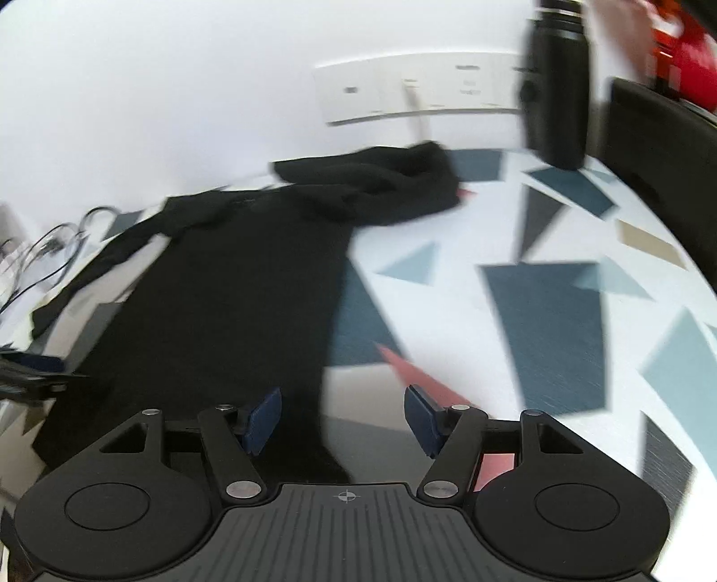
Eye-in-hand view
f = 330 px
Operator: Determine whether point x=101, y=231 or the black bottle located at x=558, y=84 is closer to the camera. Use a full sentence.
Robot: Checking point x=101, y=231 against the black bottle located at x=558, y=84, the one with less depth is the black bottle located at x=558, y=84.
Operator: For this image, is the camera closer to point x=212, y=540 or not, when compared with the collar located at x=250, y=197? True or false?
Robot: true
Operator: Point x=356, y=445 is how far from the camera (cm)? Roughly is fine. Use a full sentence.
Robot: The estimated depth of point x=356, y=445 from the camera is 18 centimeters.
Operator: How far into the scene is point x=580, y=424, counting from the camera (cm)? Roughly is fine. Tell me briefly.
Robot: The z-distance from the camera to point x=580, y=424 is 15 centimeters.
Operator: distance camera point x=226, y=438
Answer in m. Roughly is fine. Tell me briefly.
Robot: The depth of point x=226, y=438 is 0.08 meters.
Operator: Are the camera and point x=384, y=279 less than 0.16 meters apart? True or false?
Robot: false
